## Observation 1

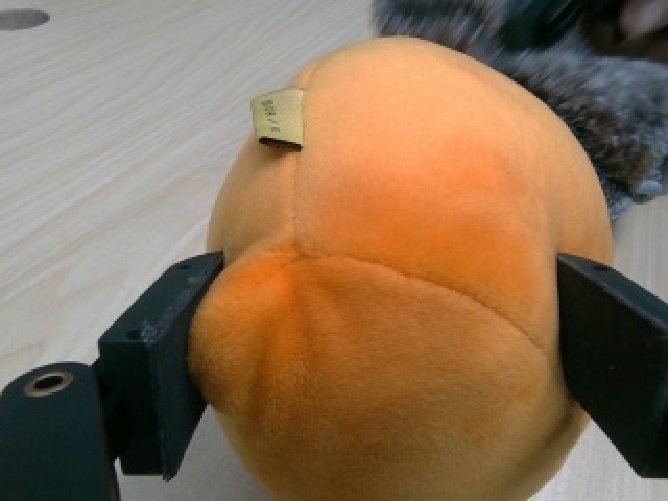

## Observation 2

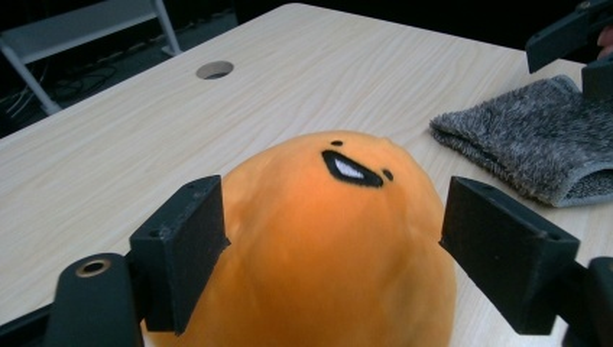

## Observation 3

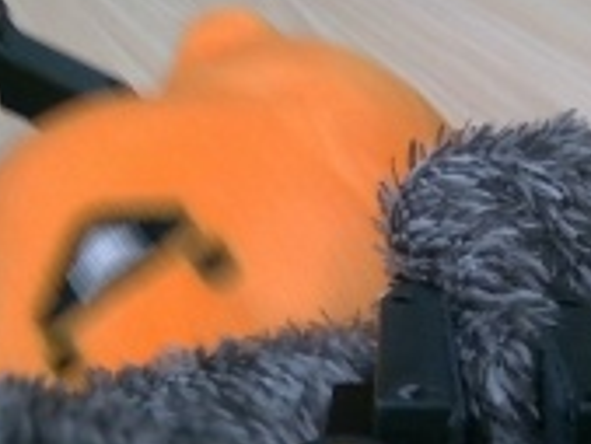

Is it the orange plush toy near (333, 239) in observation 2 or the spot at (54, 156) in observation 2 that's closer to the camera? The orange plush toy near (333, 239) in observation 2.
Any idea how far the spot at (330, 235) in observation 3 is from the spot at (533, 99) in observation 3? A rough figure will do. About 7 inches.
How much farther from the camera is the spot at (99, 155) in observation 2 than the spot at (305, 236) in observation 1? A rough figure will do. 9 inches.
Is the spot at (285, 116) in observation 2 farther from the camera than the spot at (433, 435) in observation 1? Yes.
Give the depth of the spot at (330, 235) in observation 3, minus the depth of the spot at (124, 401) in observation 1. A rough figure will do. 2 inches.
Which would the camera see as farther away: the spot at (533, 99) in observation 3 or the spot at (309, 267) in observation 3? The spot at (533, 99) in observation 3.
